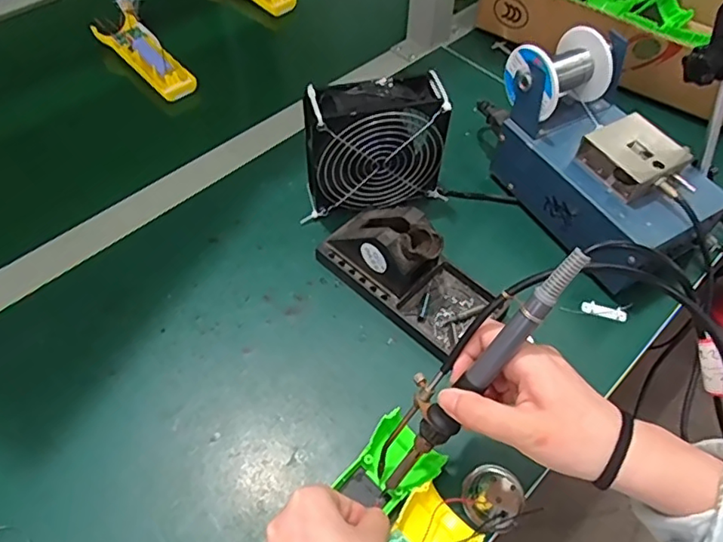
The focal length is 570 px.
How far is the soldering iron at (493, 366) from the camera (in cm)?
33.1
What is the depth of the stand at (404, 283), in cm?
46.7
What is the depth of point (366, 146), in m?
0.480
